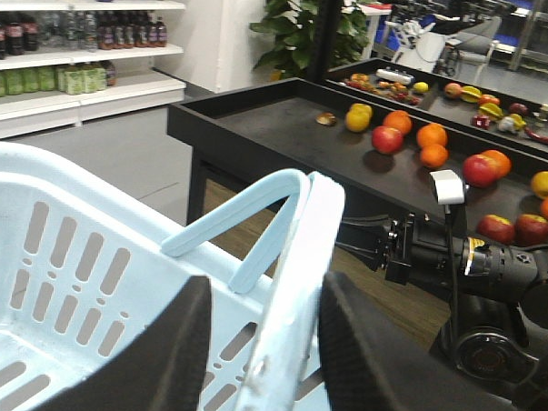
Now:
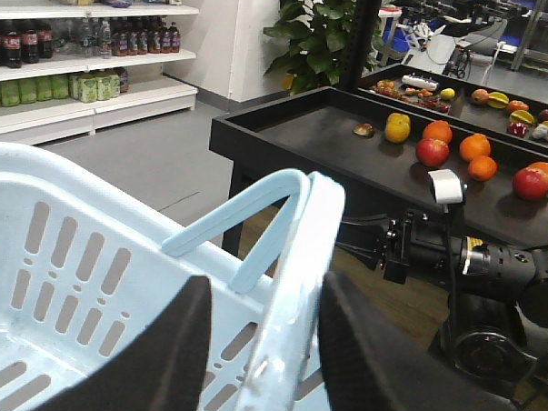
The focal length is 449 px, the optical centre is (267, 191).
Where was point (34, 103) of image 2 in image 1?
[21, 94]
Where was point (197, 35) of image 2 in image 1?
[185, 31]
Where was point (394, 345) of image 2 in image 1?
on the gripper
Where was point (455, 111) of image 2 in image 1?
[426, 104]
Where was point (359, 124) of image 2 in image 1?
[322, 113]
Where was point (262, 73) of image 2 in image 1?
[250, 68]
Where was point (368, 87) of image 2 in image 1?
[339, 80]
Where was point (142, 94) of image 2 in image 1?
[129, 87]
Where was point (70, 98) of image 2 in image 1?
[56, 90]
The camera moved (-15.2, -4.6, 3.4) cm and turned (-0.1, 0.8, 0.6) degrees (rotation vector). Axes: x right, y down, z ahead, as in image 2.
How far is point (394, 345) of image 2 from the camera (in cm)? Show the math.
Same point in image 1: it moves with the camera, so can't triangulate
Estimated depth ≈ 8.2 cm
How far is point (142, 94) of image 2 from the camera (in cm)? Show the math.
Same point in image 1: (129, 87)
Lens distortion: small
Without the rotation = (129, 87) rotated by (0.1, -0.8, -0.6) degrees = (121, 87)
Shift in x = 121 − 142 = -21 px
Pixels from centre = 121 − 267 = -146 px
Depth = (focal length × move right − pixels from centre × move ahead) / shift = (449 × (-15.2) − (-146) × 3.4) / (-21) = (-6824.8 − (-496.4)) / (-21) = -6328.4 / (-21) = 301.4 cm
